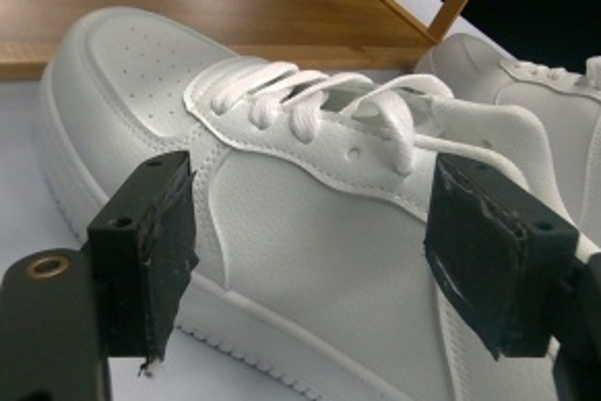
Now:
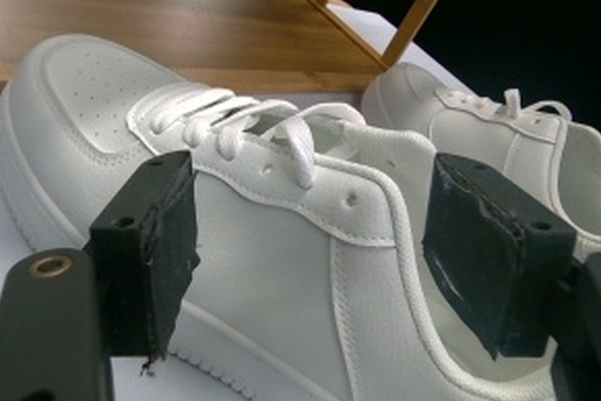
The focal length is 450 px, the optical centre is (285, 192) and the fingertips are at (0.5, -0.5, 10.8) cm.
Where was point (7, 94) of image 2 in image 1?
[49, 74]
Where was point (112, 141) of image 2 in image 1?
[169, 124]
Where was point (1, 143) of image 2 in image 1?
[44, 129]
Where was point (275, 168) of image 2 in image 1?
[363, 151]
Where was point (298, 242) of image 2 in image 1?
[388, 233]
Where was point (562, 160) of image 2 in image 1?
out of view
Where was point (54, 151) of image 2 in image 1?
[104, 136]
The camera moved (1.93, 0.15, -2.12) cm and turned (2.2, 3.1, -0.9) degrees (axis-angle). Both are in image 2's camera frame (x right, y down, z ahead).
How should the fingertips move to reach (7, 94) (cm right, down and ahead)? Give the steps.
In image 1: (49, 74)
Lens distortion: small, but the parallax is too slight for a reliable depth
Estimated depth: about 18.5 cm
Right of the camera: about -11.6 cm
Down from the camera: about -4.1 cm
Offset = (right, down, depth) - fingertips = (-11.6, -4.1, 18.5) - (0.5, -0.5, 10.8) = (-12.1, -3.6, 7.7) cm
Between the fingers? no
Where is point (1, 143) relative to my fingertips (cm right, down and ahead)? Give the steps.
In image 1: (44, 129)
Lens distortion: small, but the parallax is too slight for a reliable depth
Estimated depth: about 18.2 cm
Right of the camera = (x - centre x) * depth / focal length = (1 - 285) * 18.2 / 450 = -11.5 cm
Down from the camera = (y - centre y) * depth / focal length = (143 - 192) * 18.2 / 450 = -2.0 cm
Offset = (right, down, depth) - fingertips = (-11.5, -2.0, 18.2) - (0.5, -0.5, 10.8) = (-12.0, -1.5, 7.4) cm
Between the fingers? no
